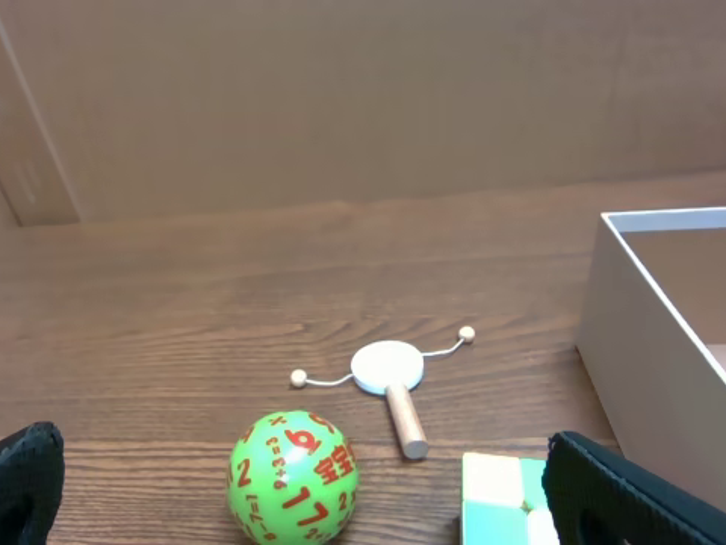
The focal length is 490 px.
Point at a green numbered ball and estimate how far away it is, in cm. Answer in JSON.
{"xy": [292, 471], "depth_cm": 21.8}
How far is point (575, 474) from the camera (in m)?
0.085
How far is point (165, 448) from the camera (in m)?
0.317
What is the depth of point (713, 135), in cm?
52.9
